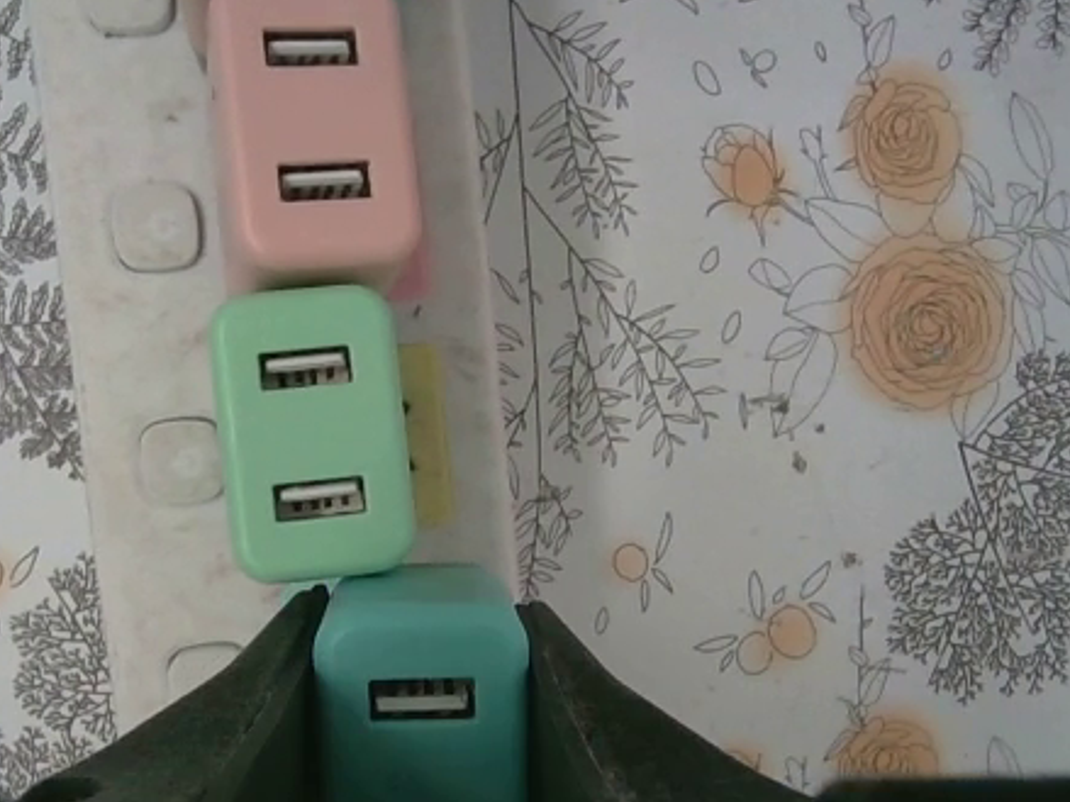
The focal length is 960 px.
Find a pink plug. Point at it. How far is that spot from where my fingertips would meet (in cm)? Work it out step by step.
Where the fingertips would meet: pixel (425, 619), depth ≈ 14.9 cm
Pink plug: pixel (310, 123), depth ≈ 12.7 cm
Forward = object depth − fingertip depth = 12.7 − 14.9 = -2.2 cm
Right of the fingertips ≈ -1.5 cm
Down from the fingertips ≈ -6.9 cm
Distance = √(forward² + right² + down²) = √((-2.2)² + (-1.5)² + (-6.9)²) = 7.4 cm
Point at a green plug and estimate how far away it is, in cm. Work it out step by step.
Location: (305, 432)
Edge pixels: (222, 446), (406, 425)
Size in pixels = √((406 − 222)² + (446 − 425)²) = 185 px
Physical size ≈ 2.5 cm
Depth = focal length × physical size ÷ size in pixels = 960 × 2.5 ÷ 185 = 13.0 cm
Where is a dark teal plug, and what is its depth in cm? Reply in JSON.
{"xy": [420, 756], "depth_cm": 11.3}
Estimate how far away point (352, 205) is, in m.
0.13
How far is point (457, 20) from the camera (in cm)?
17.5
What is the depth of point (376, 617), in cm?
11.3
